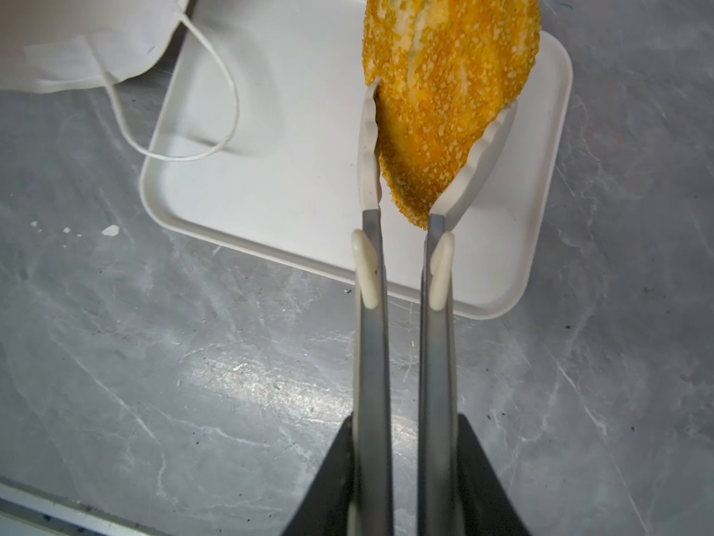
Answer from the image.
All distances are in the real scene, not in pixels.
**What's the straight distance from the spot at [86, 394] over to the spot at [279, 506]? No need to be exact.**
17 centimetres

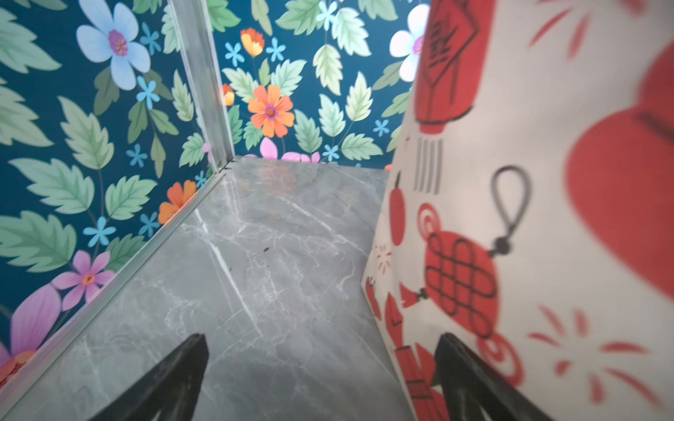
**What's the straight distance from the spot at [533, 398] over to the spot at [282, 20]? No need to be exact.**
46 centimetres

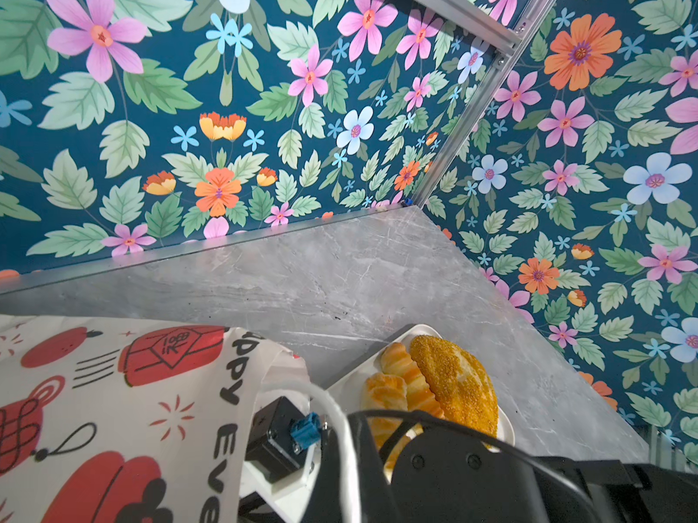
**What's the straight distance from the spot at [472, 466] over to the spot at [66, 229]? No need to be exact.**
49 centimetres

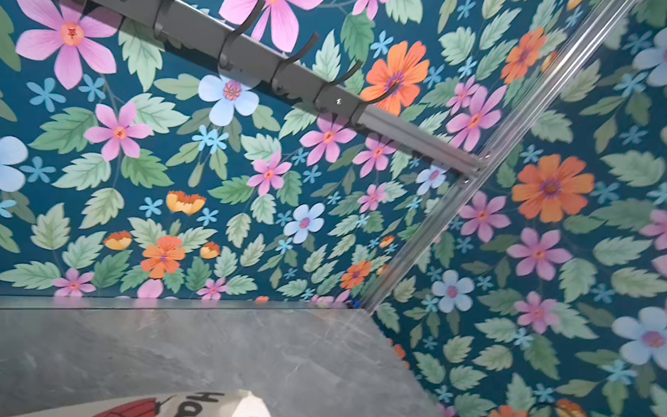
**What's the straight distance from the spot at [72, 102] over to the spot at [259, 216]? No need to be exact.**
33 centimetres

